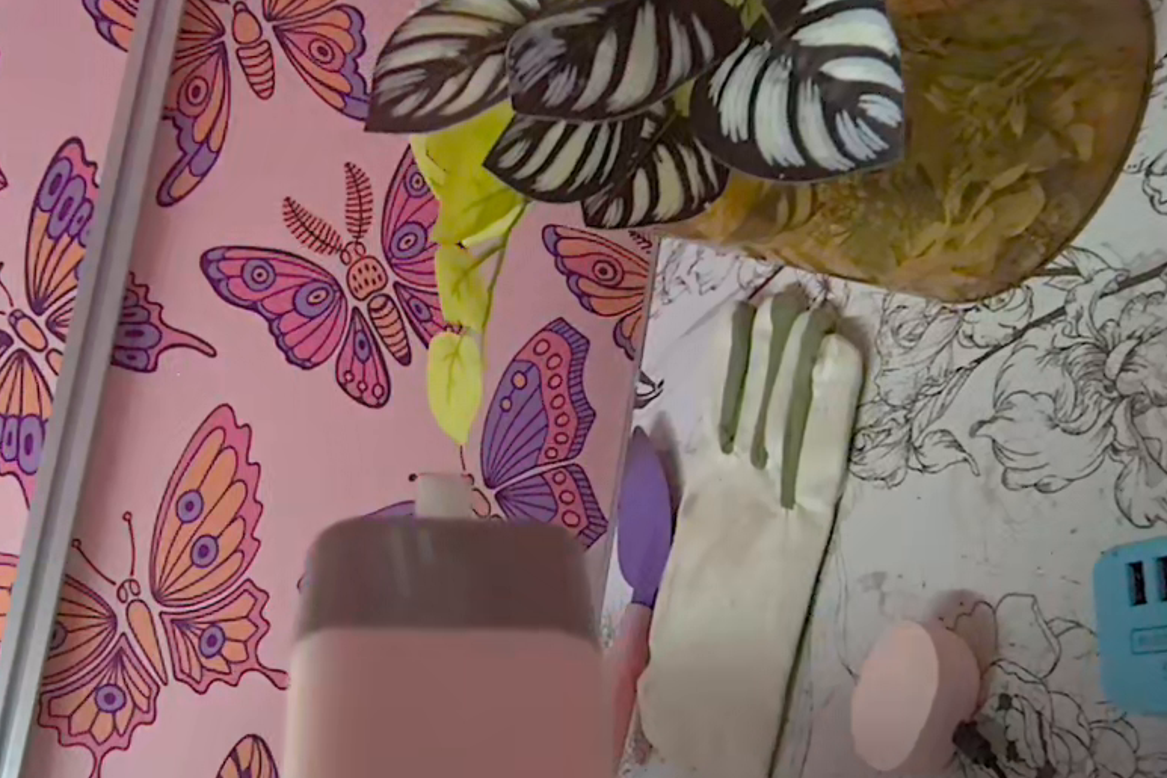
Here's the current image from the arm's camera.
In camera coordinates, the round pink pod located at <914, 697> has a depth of 39.8 cm.
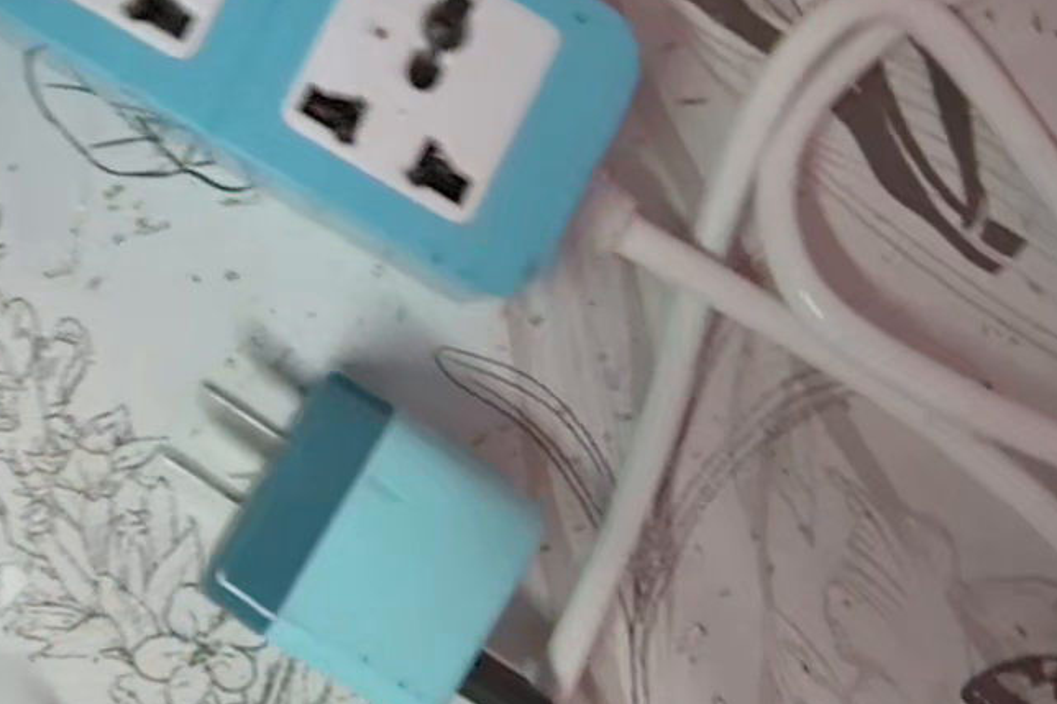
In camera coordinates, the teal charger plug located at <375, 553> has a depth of 17.8 cm.
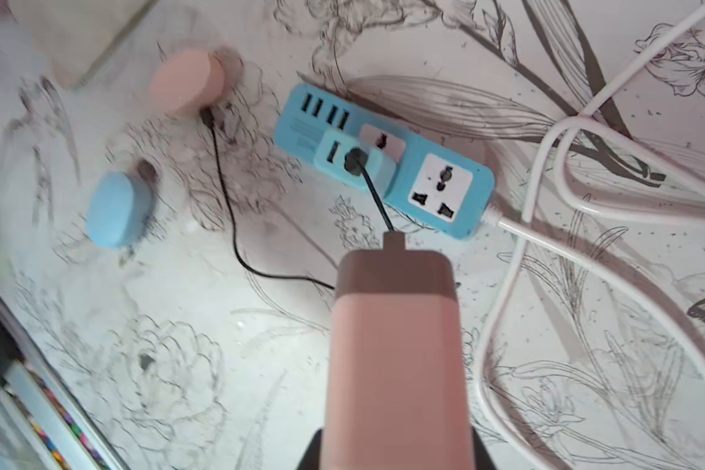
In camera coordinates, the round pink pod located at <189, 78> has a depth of 32.7 cm.
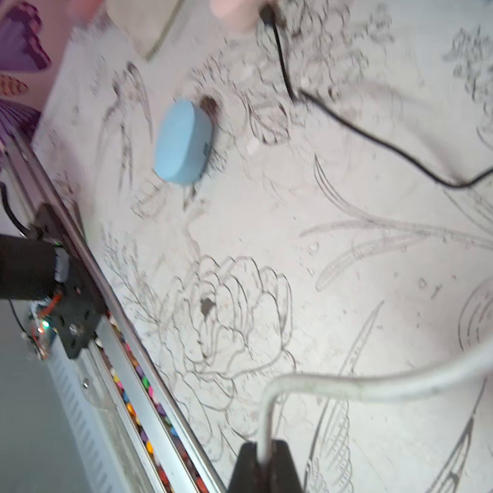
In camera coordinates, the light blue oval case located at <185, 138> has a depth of 25.2 cm.
